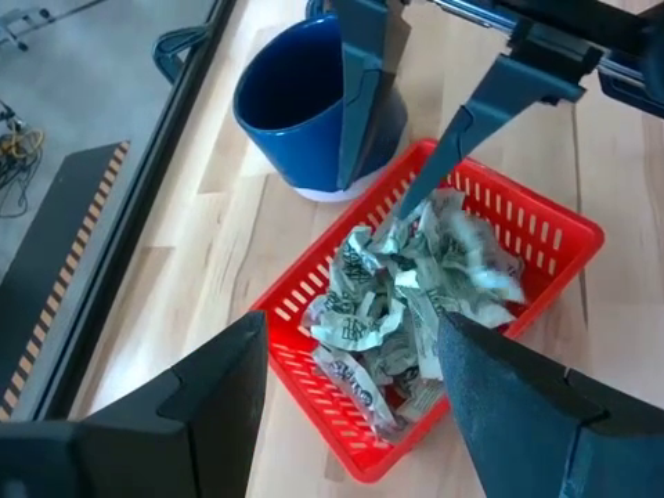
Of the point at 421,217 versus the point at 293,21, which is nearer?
the point at 421,217

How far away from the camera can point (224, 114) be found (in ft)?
1.458

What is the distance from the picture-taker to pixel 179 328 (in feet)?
1.119

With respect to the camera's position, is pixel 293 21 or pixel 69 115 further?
pixel 69 115

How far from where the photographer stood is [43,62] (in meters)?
2.894

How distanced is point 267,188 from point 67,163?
215.5 centimetres

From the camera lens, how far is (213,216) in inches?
15.08

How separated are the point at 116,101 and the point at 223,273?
2294mm

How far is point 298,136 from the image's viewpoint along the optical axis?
0.887 ft

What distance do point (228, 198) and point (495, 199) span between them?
229 mm

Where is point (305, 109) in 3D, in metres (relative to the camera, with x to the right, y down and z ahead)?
(-0.021, -0.108, 0.348)

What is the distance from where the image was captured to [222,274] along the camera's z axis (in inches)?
13.75

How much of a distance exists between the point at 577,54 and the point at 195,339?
28.8 cm

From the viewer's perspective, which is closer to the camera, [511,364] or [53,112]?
[511,364]

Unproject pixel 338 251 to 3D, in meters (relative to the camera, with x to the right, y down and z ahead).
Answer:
(0.003, 0.001, 0.258)

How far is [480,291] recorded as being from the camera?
0.731ft

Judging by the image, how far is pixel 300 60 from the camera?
327 mm

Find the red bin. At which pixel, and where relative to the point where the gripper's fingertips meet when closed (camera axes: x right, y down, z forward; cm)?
(544, 227), offset (9.7, -3.0, 11.2)
